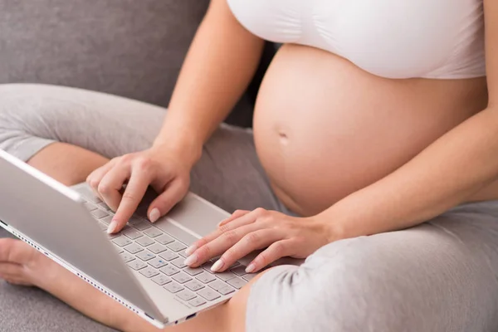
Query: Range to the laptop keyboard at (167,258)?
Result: Approximately 5.1 ft.
